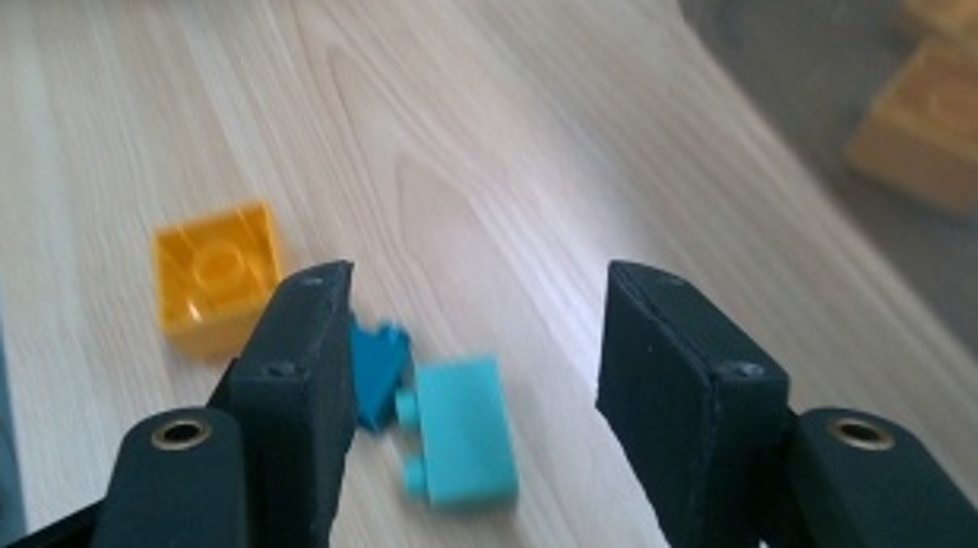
[request] Would you need to add to the orange hollow plastic brick seen at (957, 115)'s x-coordinate to reach the centre's x?
[reply] no
[request] To set a sponge in the opposite half of the image from the orange hollow plastic brick seen at (957, 115), should the robot put it in the left or right half?
[reply] left
